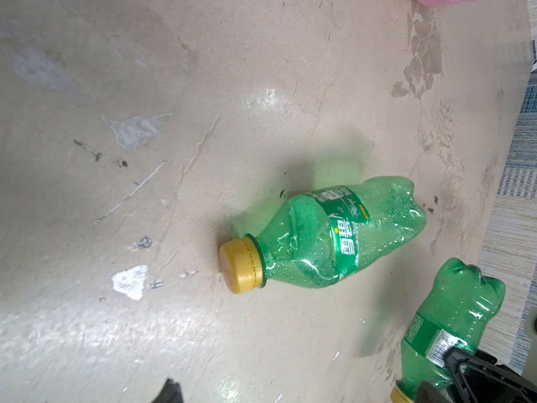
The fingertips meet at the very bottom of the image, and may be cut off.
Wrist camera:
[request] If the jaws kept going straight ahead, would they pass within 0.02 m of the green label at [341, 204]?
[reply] no
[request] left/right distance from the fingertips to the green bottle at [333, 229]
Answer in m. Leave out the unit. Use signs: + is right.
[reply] +0.023
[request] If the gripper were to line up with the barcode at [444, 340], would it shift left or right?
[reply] right
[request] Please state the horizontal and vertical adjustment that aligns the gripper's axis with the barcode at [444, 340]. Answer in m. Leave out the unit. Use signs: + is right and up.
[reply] [+0.145, -0.127]
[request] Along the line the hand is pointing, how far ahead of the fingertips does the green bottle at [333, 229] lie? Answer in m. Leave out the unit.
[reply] 0.096
